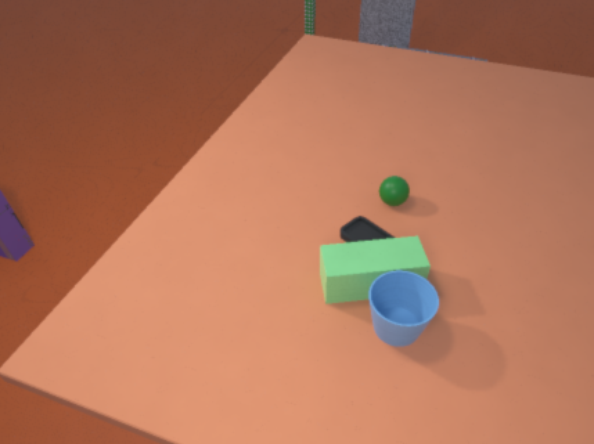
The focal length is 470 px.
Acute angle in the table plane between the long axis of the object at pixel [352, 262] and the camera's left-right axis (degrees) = 6
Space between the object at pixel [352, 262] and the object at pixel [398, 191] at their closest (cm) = 12.7
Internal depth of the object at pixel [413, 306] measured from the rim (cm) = 6.8
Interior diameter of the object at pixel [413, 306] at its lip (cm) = 9.0
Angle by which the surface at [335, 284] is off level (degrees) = 90
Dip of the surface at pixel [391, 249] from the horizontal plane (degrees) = 0
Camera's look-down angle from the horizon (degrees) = 43
